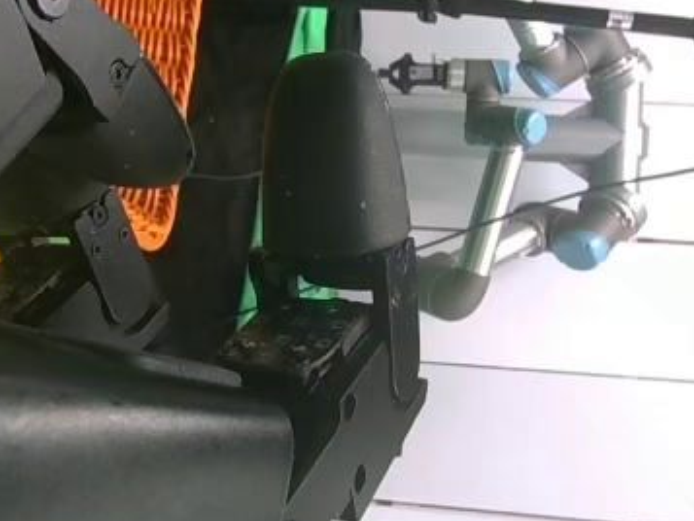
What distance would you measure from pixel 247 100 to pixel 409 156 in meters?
1.069

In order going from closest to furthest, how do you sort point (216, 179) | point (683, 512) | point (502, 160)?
point (216, 179) < point (502, 160) < point (683, 512)

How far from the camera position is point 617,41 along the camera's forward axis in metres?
1.771

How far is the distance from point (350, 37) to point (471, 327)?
1.001 metres

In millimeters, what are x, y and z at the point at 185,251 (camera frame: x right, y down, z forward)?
(-201, -11, 934)

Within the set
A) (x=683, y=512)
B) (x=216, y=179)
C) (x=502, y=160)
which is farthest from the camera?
(x=683, y=512)

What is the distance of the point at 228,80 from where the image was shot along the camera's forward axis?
3.134 ft

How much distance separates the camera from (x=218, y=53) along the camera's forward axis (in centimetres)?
96.0

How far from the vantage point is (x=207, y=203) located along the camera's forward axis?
3.068 feet

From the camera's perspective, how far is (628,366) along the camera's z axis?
6.922ft

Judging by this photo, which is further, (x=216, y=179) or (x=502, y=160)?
(x=502, y=160)

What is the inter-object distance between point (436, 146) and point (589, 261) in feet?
1.449

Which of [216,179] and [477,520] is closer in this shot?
[216,179]

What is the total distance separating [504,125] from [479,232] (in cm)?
22.4

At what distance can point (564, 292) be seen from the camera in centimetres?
209.6

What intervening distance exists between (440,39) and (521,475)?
1157mm

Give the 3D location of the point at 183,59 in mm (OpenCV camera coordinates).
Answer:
(-104, -128, 470)

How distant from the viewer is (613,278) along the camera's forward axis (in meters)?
2.081

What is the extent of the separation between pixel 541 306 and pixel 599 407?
0.308m

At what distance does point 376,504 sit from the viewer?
205.9 centimetres

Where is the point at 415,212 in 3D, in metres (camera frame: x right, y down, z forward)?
(0.183, -0.132, 2.083)

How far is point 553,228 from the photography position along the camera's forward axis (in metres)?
1.813
